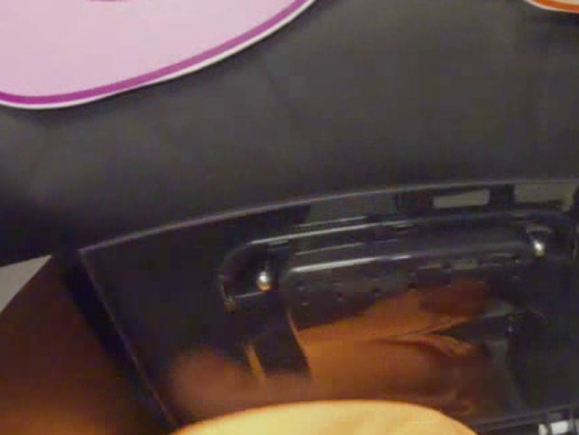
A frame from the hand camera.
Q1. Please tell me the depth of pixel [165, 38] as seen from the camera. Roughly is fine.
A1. 28 cm

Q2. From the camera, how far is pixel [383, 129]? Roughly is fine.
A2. 31 cm

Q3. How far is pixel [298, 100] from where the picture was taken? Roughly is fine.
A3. 30 cm

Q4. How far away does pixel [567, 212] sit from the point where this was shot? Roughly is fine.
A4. 22 cm

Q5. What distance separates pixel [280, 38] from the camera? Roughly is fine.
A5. 29 cm

